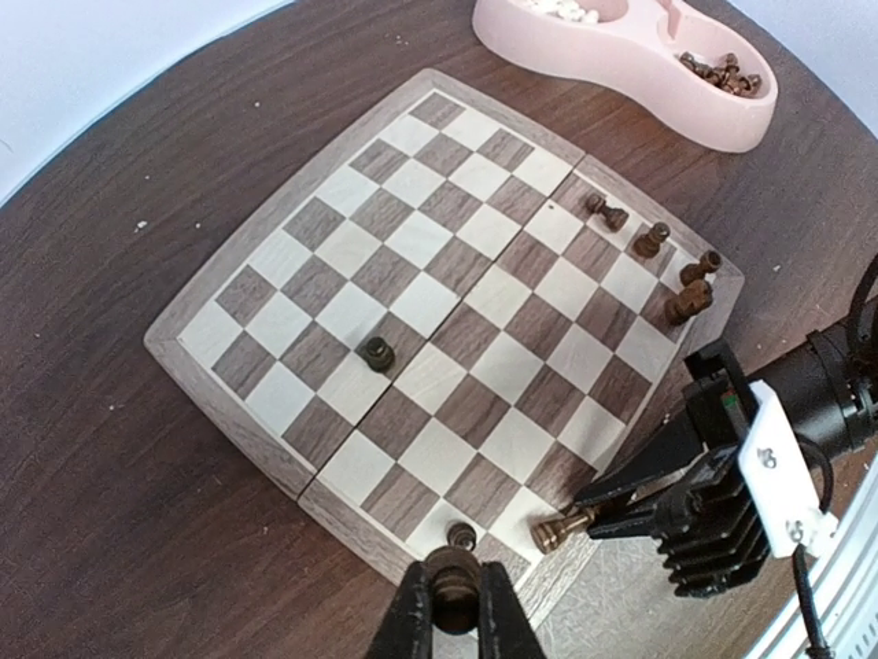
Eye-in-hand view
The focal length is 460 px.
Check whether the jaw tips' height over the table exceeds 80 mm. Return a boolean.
True
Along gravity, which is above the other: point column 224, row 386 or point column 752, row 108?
Point column 752, row 108
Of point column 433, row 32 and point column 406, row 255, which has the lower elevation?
Point column 433, row 32
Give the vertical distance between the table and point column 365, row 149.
25 mm
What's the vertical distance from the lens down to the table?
267 mm
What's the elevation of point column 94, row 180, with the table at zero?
0 mm
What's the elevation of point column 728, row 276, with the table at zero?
25 mm
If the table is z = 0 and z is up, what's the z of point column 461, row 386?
25 mm
